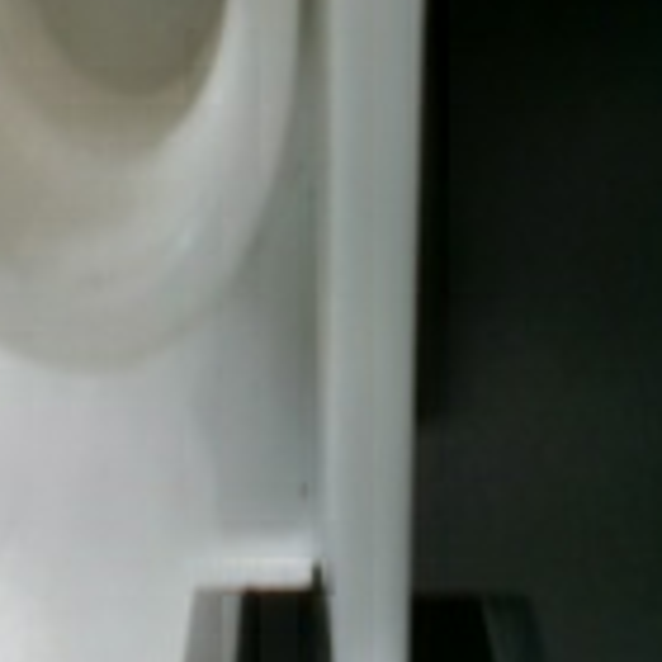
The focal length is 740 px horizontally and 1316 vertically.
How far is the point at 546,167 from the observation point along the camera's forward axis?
8.9 centimetres

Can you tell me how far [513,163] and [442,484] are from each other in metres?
0.026

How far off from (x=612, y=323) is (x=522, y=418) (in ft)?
0.042

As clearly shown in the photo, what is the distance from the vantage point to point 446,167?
0.088m

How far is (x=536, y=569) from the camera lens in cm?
10.4

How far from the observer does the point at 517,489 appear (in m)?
0.101

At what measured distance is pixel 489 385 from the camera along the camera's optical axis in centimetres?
9.6

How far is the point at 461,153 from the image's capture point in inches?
3.47

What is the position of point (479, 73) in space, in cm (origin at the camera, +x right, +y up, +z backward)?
(1.7, 1.7, -8.6)

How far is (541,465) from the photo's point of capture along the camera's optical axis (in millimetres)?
100

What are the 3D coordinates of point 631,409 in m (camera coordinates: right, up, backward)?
(0.039, -0.006, -0.099)

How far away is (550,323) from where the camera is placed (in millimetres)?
95

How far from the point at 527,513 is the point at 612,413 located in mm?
13

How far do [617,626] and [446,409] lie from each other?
3.3 cm

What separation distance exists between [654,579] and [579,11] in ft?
0.157

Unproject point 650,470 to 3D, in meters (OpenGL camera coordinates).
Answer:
(0.042, -0.010, -0.102)

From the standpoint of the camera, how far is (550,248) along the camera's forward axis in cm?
9.2
